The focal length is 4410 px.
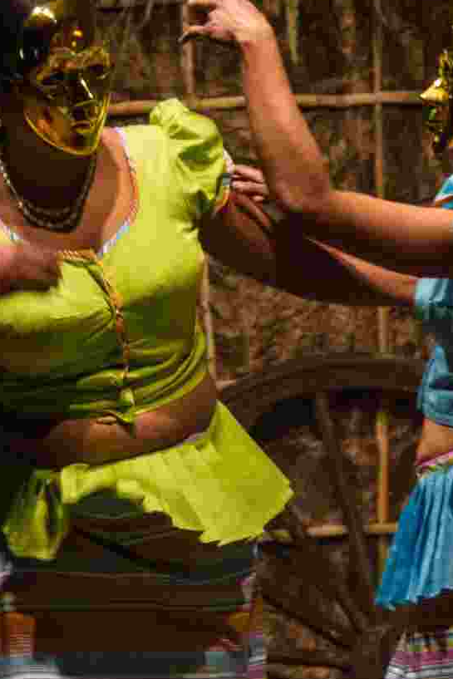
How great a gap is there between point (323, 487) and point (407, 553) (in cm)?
206

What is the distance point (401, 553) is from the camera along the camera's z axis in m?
5.85

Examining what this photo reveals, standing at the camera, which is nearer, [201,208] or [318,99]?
[201,208]

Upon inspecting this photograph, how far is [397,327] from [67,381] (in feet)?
9.14

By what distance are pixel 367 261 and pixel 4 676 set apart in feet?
2.28

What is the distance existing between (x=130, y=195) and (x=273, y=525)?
8.53 ft

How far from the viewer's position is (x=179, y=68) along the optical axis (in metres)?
7.85

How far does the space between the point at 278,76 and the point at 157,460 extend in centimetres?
48

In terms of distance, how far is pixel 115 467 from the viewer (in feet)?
17.0

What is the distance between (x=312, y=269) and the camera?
5748 mm

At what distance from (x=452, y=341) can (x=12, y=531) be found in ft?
2.40

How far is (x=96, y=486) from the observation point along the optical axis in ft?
16.7

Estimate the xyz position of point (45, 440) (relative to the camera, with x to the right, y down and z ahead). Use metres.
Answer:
(-0.21, 0.12, 5.24)

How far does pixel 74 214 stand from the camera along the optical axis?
525 centimetres

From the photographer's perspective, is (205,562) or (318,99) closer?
(205,562)

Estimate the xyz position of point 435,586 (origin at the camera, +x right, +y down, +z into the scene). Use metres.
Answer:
(0.27, 0.32, 5.66)

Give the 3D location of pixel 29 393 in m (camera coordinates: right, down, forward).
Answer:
(-0.23, 0.06, 5.20)

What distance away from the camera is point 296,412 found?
7873mm

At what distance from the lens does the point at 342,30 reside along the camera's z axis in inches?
308

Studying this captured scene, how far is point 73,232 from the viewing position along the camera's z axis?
5236 mm

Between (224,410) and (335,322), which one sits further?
(335,322)
